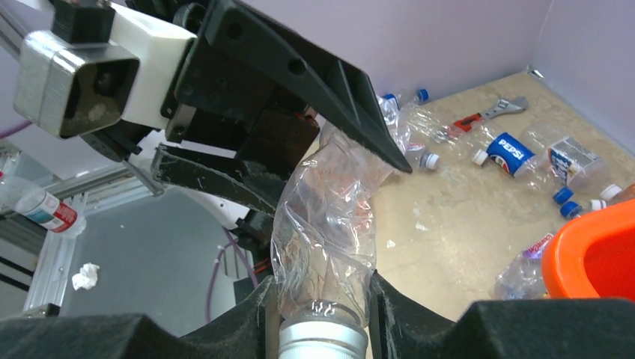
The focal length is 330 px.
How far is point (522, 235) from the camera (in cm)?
55.6
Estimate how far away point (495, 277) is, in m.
0.535
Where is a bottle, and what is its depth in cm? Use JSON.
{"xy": [580, 168], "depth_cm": 57.3}
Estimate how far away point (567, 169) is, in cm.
58.1
